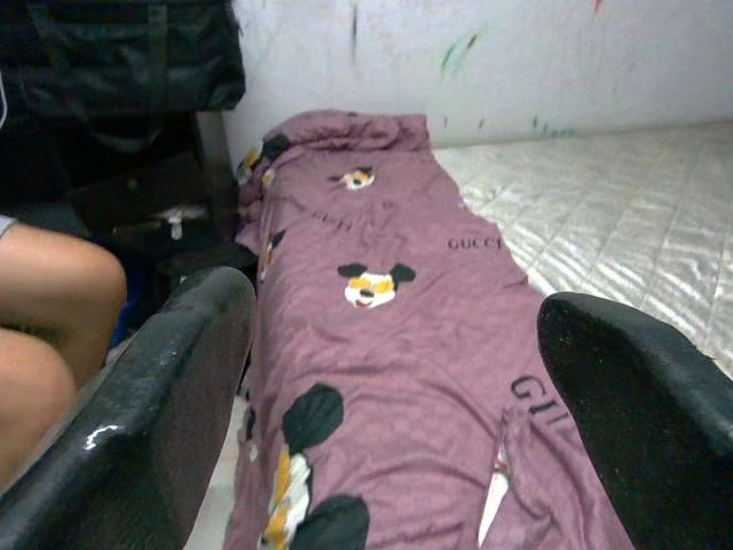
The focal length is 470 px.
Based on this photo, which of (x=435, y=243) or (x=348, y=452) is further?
(x=435, y=243)

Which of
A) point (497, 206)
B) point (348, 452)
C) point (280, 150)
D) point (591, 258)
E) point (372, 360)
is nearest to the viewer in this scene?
point (348, 452)

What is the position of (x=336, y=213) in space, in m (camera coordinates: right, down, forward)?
(-0.071, -0.131, 1.020)

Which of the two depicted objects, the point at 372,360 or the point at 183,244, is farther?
the point at 183,244

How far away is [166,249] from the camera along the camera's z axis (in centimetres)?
112.0

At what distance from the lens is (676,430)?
0.202ft

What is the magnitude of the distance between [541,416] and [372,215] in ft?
1.91

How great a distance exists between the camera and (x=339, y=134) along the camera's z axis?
1.33 m

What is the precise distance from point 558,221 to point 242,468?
33.78 inches

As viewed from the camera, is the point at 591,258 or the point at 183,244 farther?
the point at 183,244

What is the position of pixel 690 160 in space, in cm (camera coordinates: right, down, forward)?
(90.9, -31.8, 130.7)

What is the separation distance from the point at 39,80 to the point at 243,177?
56.1 centimetres

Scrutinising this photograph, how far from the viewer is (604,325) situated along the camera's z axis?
3.04 inches

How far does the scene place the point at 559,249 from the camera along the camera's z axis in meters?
0.91

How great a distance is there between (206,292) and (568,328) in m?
0.07

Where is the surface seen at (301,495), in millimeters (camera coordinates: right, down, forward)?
(-71, 237, 496)

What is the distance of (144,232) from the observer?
3.548 feet

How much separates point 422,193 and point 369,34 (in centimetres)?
53.4

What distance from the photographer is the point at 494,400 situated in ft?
1.87

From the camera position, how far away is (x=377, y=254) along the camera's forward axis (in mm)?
881

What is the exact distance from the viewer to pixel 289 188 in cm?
116.3

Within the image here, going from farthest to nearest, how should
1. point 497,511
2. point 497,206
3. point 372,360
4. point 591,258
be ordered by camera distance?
point 497,206 > point 591,258 > point 372,360 > point 497,511

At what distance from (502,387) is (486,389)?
0.067 feet
